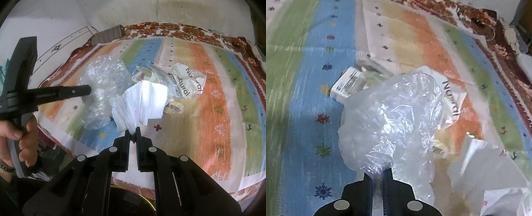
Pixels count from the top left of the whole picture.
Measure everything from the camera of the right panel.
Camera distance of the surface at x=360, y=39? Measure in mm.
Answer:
around 469 millimeters
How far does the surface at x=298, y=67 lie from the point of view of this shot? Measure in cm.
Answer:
around 33.3 centimeters
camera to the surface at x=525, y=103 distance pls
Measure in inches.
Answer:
around 28.9 inches
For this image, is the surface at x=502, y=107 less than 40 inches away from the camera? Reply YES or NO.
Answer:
YES
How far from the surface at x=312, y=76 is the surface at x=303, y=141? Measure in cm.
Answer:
around 13.7 centimeters
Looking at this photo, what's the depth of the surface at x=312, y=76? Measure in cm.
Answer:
around 33.5 centimeters
